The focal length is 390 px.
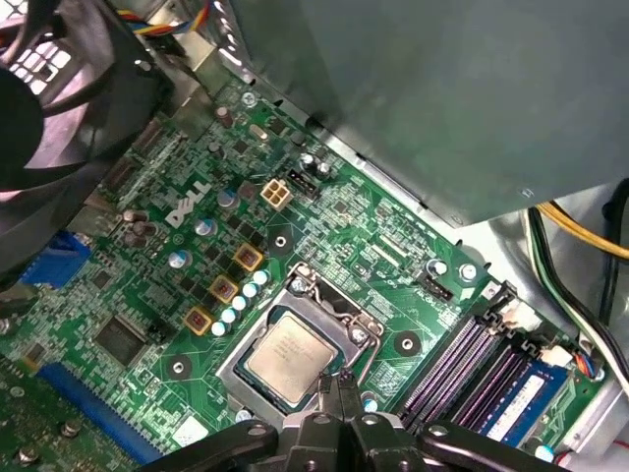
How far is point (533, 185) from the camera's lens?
111 mm

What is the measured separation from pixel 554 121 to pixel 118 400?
0.20 metres

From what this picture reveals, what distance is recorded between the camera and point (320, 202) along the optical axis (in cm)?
18.6

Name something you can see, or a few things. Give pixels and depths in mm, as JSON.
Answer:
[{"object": "long black memory sticks", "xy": [462, 364], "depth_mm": 173}, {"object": "socket", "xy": [339, 316], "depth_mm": 178}, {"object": "cpu", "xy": [287, 356], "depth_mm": 175}, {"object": "green motherboard", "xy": [146, 294], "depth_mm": 184}]

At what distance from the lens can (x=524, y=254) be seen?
0.623 feet

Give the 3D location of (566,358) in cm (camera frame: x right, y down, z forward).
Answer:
(10.2, 4.7, 15.5)

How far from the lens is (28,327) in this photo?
0.600ft

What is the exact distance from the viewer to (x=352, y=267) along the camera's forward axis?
183mm

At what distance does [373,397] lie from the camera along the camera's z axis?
17.7cm

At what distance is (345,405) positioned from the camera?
0.413 feet

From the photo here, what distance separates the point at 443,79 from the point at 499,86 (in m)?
0.02

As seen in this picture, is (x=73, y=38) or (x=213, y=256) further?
(x=213, y=256)

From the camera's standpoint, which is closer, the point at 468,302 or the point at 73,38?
the point at 73,38

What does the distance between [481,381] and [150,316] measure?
0.506 feet

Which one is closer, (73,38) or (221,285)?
(73,38)

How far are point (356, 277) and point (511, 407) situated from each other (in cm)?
8.3

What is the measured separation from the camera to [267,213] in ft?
0.61

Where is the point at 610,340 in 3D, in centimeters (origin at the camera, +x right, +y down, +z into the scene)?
(13.1, 4.4, 17.0)
